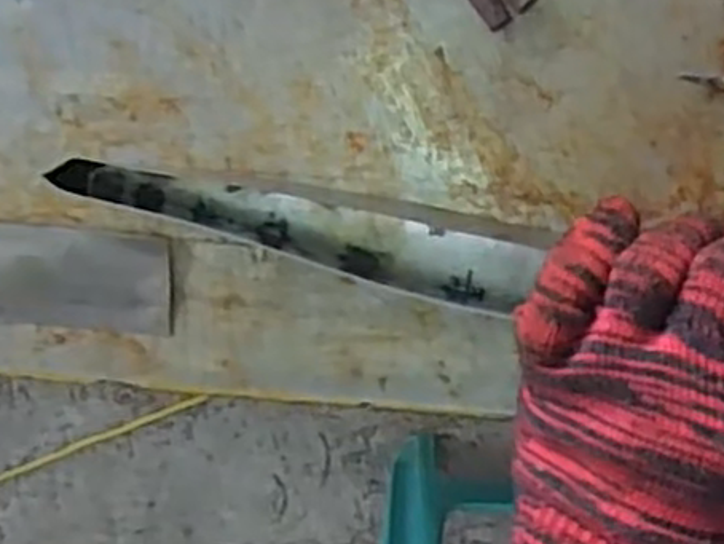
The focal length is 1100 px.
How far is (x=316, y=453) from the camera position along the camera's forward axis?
48.06 inches

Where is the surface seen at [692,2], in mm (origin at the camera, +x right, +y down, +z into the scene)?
(115, -93, 368)

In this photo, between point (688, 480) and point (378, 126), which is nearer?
point (688, 480)

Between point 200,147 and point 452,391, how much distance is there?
12.9 centimetres

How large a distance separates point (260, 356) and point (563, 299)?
0.432 ft

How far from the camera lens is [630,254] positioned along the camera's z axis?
330 mm

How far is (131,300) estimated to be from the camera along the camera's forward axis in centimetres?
42.3

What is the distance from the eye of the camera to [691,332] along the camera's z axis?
0.323m

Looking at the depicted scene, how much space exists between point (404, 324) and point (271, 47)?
11.2cm

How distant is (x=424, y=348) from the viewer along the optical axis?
1.324 ft

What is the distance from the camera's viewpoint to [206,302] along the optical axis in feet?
1.371

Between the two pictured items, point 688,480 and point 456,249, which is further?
point 456,249

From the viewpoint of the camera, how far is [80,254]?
42.2cm

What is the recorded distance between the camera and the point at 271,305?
41.2 centimetres

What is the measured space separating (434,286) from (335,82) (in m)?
0.082

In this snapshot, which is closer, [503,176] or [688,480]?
[688,480]

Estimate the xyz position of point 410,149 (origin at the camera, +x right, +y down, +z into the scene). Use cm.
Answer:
(1.8, -4.4, 39.5)

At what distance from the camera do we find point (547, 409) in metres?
0.355

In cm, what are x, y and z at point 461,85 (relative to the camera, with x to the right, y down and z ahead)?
(3.6, -6.7, 38.7)

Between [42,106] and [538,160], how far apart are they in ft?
0.603

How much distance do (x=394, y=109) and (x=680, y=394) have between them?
14.6 centimetres
